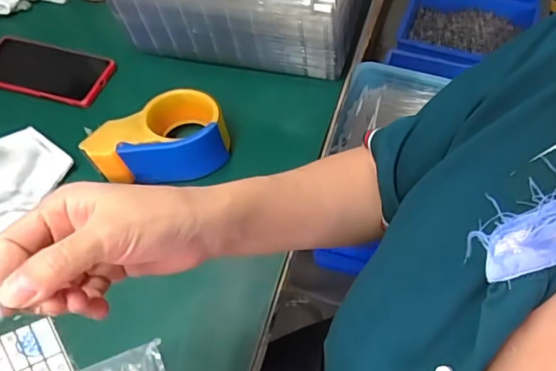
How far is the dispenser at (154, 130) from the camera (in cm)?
50.5
